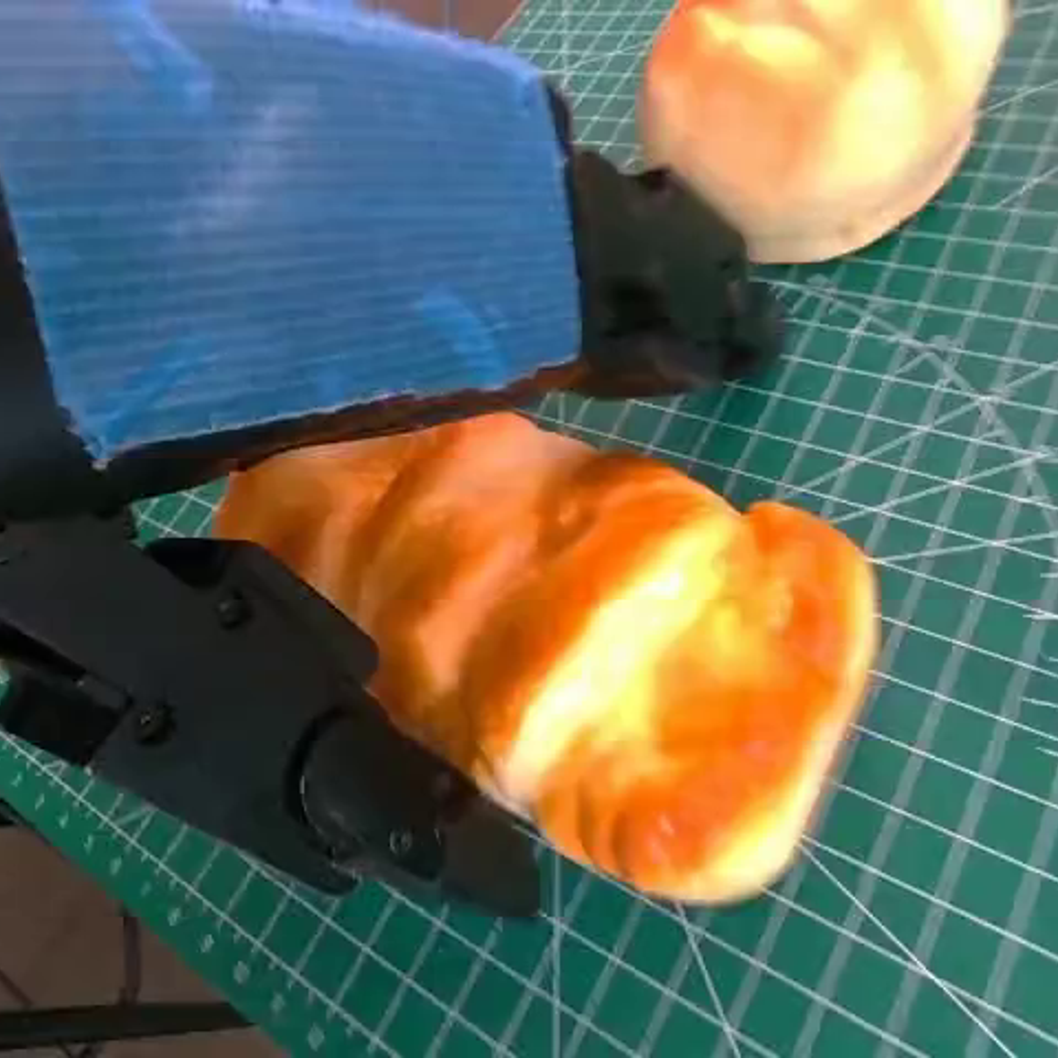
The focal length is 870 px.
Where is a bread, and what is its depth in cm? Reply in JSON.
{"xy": [816, 115], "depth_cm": 16.0}
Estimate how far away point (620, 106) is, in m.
0.24
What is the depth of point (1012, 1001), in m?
0.11
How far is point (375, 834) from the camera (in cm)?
9.2
